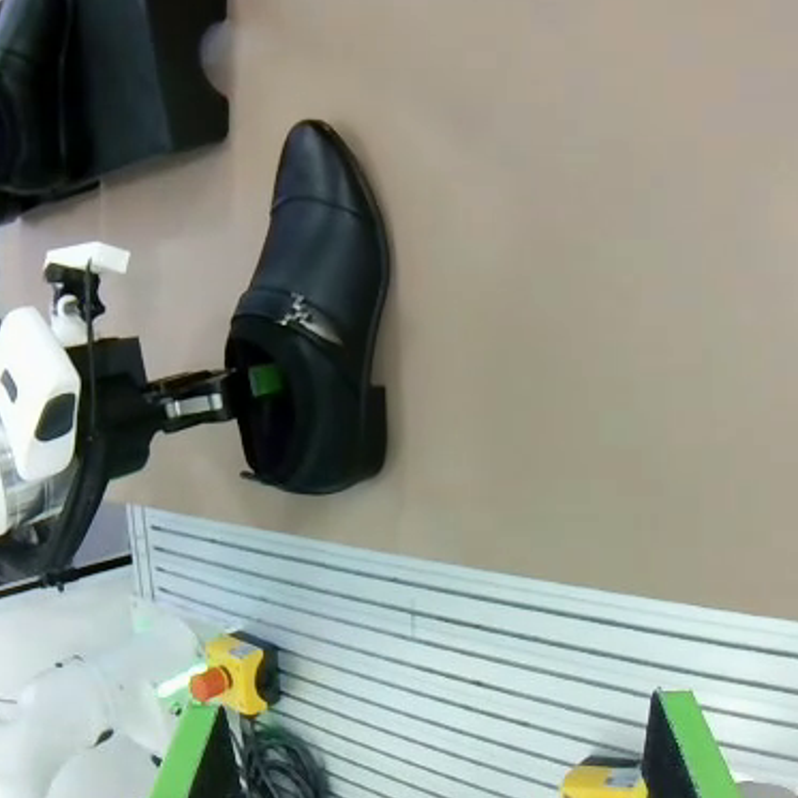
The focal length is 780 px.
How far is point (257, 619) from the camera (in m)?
0.937
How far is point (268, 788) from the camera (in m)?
0.940
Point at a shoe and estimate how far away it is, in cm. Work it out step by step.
Location: (307, 319)
Edge pixels: (237, 305), (380, 308)
Apparent size = √((380 - 237)² + (308 - 305)²) = 143 px
Real size ≈ 9.9 cm
Distance from the camera = focal length · real size / apparent size = 780 · 9.9 / 143 = 54.0 cm
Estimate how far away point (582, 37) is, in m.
0.416
